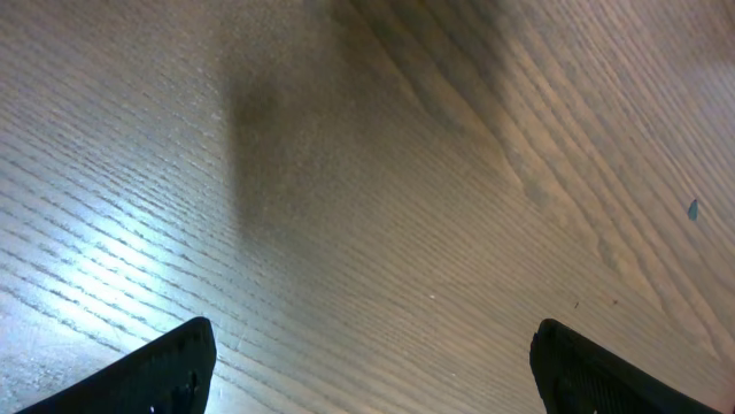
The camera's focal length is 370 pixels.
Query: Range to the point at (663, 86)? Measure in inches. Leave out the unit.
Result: 10.0
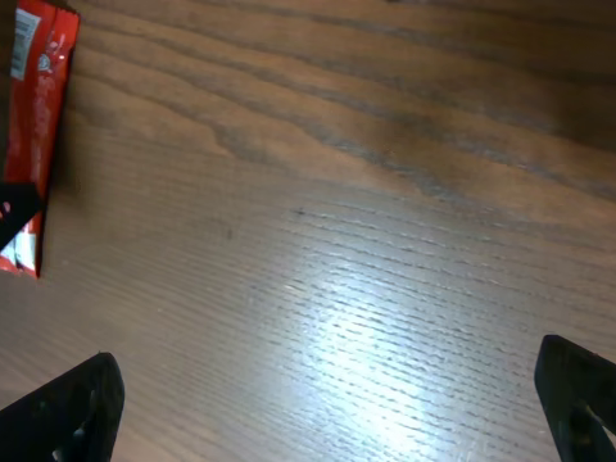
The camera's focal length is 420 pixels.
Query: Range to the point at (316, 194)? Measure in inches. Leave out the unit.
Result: 7.0
